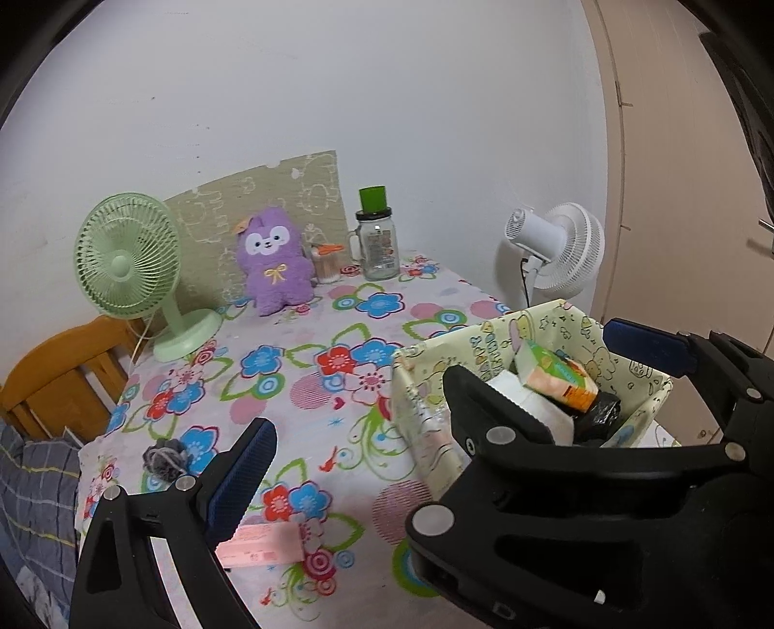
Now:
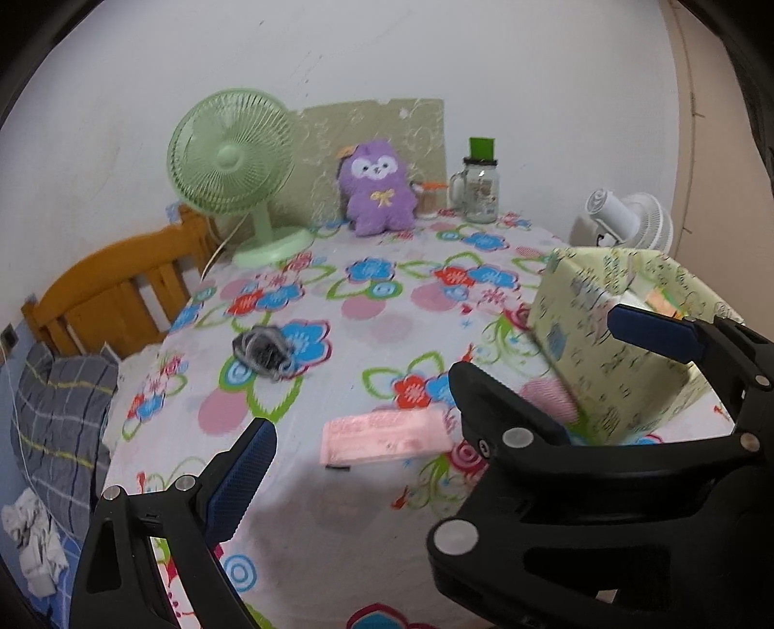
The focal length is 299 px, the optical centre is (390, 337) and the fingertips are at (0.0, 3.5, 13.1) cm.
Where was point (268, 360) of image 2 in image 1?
[168, 475]
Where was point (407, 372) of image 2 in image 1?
[275, 482]
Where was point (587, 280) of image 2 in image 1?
[414, 401]
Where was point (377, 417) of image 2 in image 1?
[245, 529]
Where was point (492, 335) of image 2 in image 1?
[359, 433]
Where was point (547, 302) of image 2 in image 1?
[398, 406]
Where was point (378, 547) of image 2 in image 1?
out of view
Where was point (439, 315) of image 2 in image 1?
[311, 414]
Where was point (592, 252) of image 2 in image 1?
[450, 339]
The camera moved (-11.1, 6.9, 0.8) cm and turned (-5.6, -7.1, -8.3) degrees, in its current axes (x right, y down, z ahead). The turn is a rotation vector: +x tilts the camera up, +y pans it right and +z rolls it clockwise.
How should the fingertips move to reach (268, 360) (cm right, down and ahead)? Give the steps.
Match in image 1: (168, 475)
Lens distortion: too large to triangulate
Depth by eye ≈ 25.8 cm
Right of the camera ≈ -11.2 cm
Down from the camera ≈ 2.1 cm
Offset = (right, down, depth) − fingertips = (-11.2, 2.1, 25.8) − (0.0, 3.5, 13.1) = (-11.2, -1.4, 12.7) cm
Is that point where the fingertips would close? no
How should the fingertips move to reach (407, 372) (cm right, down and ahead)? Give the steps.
Match in image 1: (275, 482)
Lens distortion: too large to triangulate
Depth by eye ≈ 26.5 cm
Right of the camera = (x − centre x) × depth ÷ focal length = (407 − 390) × 26.5 ÷ 299 = 1.5 cm
Down from the camera = (y − centre y) × depth ÷ focal length = (372 − 337) × 26.5 ÷ 299 = 3.1 cm
Offset = (right, down, depth) − fingertips = (1.5, 3.1, 26.5) − (0.0, 3.5, 13.1) = (1.5, -0.4, 13.4) cm
Is that point where the fingertips would close? no
